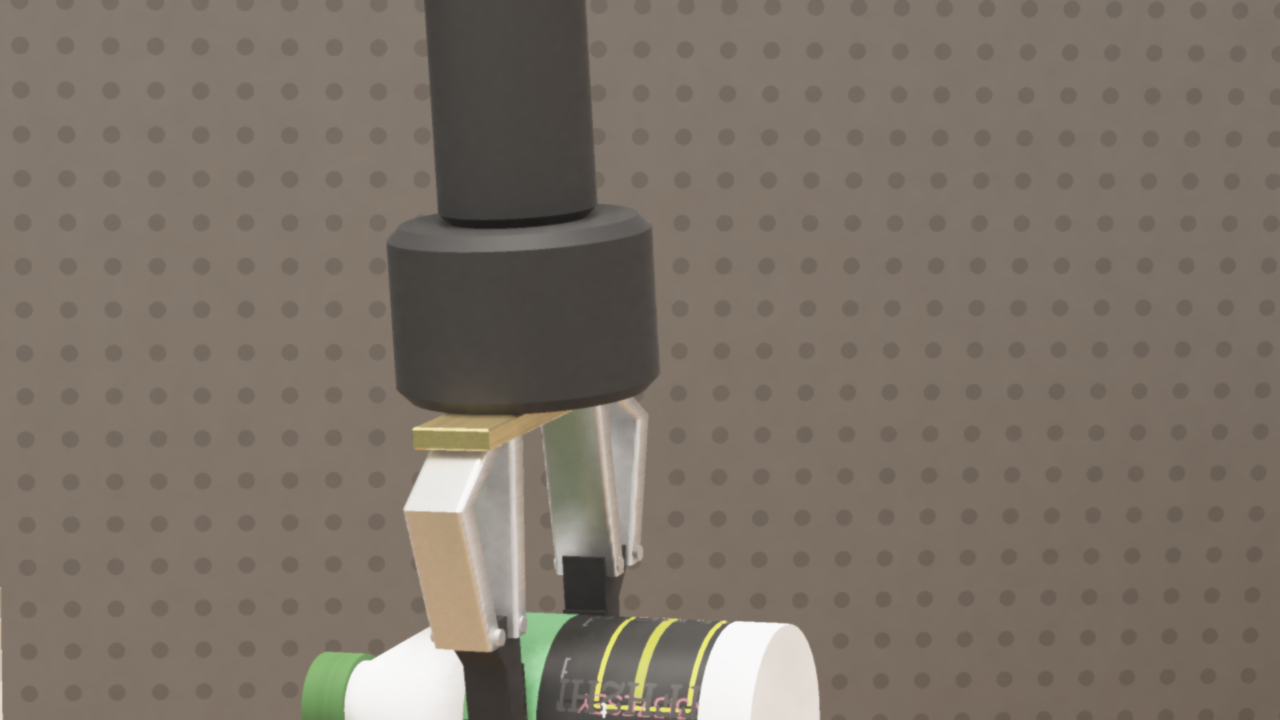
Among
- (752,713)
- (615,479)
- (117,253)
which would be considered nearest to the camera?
(752,713)

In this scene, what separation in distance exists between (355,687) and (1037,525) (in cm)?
267.1

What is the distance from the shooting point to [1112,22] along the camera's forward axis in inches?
139.19

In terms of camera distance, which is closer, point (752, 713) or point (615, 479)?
point (752, 713)

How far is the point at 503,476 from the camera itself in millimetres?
942

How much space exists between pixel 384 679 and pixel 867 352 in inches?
102.29

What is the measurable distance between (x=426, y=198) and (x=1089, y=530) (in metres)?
0.78

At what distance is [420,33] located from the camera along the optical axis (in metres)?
3.46

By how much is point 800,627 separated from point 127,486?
71.1 cm

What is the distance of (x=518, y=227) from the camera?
946 mm

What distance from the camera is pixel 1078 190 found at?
356.3cm

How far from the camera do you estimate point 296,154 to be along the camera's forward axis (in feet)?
11.36

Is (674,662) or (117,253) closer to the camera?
(674,662)

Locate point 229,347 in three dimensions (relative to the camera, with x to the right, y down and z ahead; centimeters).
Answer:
(-41.4, -1.3, 348.9)

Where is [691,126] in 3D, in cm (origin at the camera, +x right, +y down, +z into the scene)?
(5.2, -23.6, 350.4)

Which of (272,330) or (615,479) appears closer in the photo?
(615,479)

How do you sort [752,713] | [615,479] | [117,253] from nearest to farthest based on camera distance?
1. [752,713]
2. [615,479]
3. [117,253]

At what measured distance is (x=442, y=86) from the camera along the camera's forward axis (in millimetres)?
946

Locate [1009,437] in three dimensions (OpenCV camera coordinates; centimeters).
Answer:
(38.4, 8.1, 360.1)

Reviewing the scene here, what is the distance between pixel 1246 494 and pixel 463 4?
110.35 inches

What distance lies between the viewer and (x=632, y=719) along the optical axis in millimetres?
949

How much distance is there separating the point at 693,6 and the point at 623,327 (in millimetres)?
2561

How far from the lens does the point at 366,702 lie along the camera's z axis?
99.3 cm
